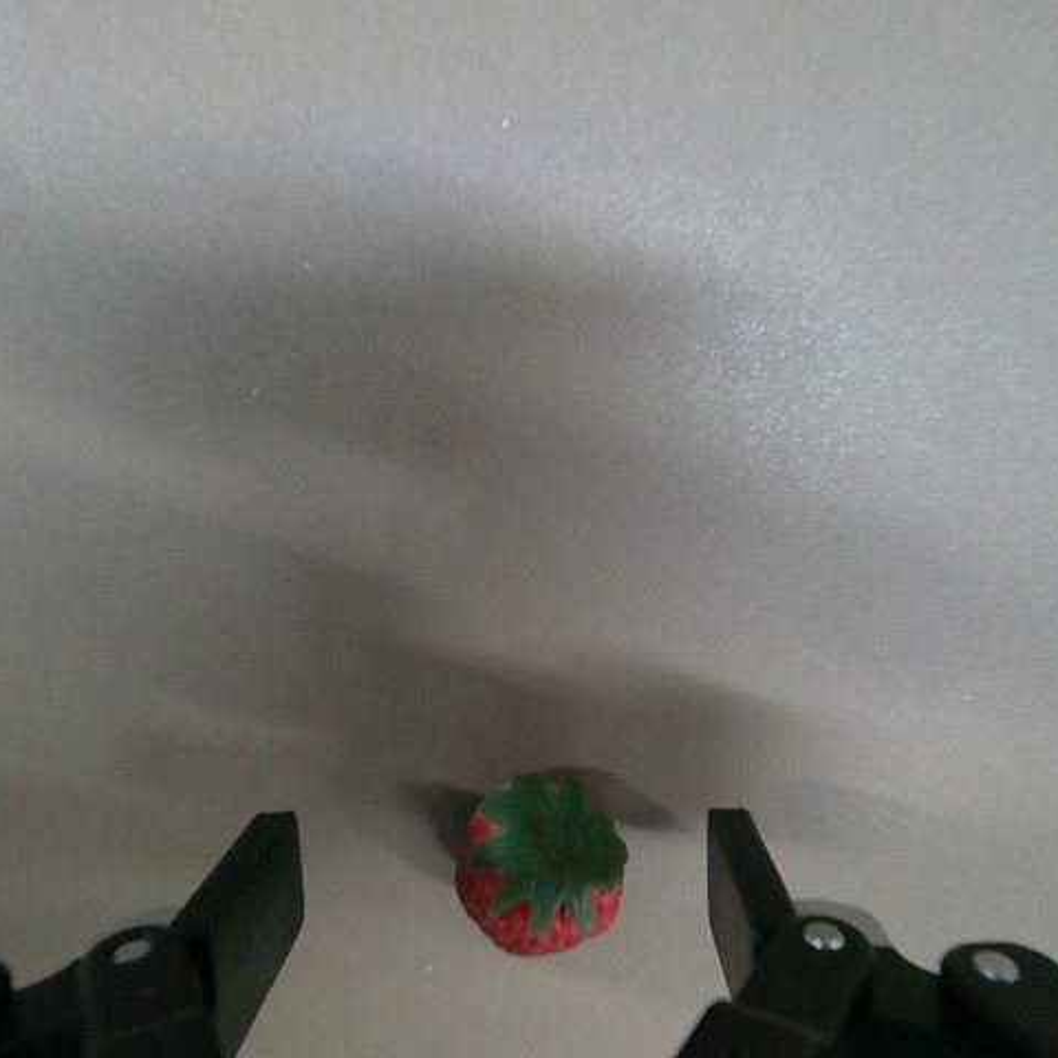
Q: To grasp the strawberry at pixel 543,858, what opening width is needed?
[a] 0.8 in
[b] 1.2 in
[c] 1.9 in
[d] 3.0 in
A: b
